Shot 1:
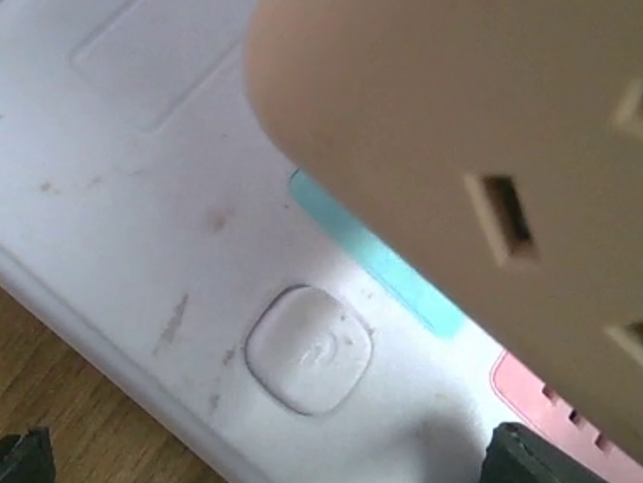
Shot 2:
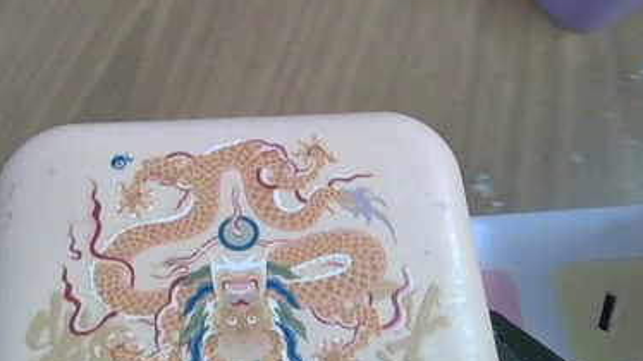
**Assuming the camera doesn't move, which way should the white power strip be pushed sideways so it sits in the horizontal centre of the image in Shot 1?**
Right.

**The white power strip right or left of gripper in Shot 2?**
Right.

